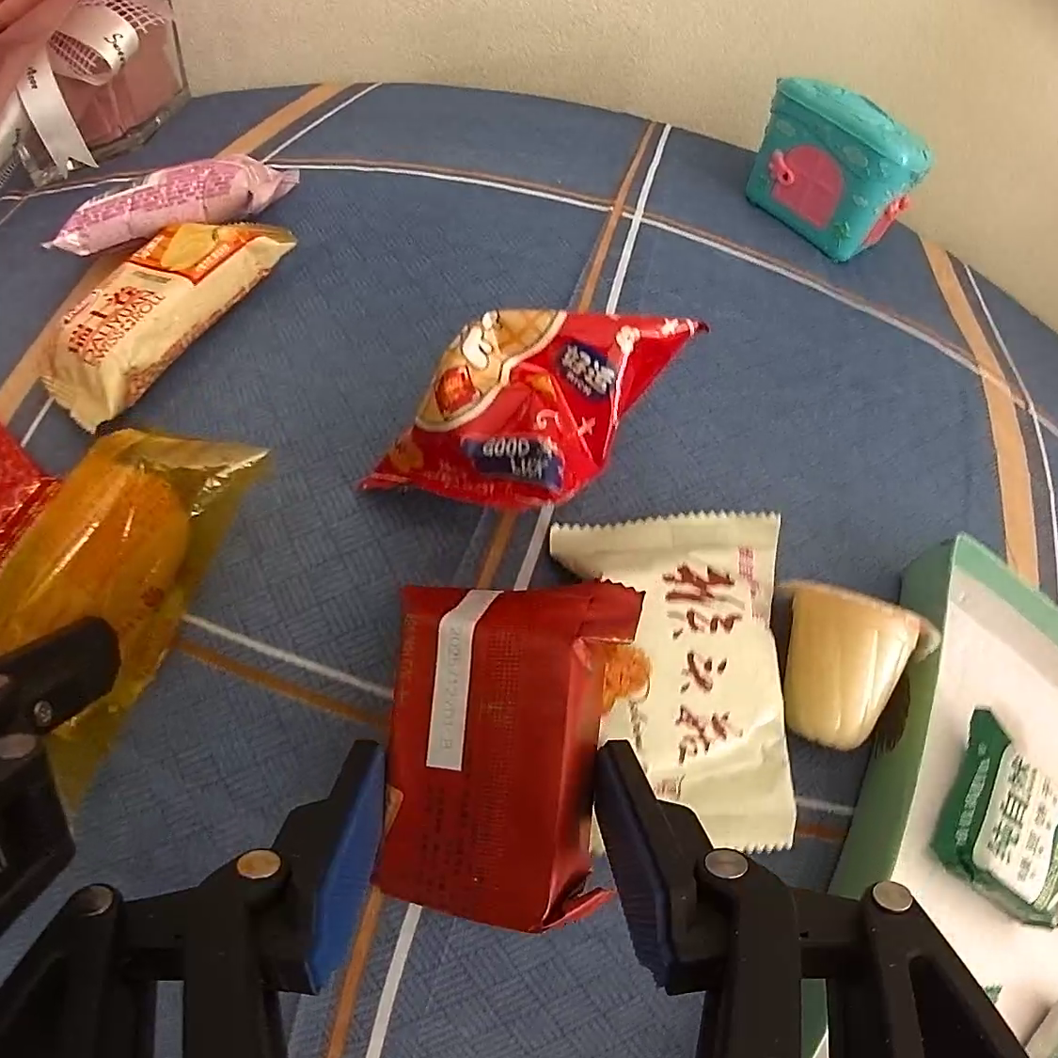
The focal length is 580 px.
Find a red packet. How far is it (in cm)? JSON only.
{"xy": [502, 676], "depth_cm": 10.9}
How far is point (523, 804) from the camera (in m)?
0.101
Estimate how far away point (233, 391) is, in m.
0.172
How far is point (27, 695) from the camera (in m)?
0.080
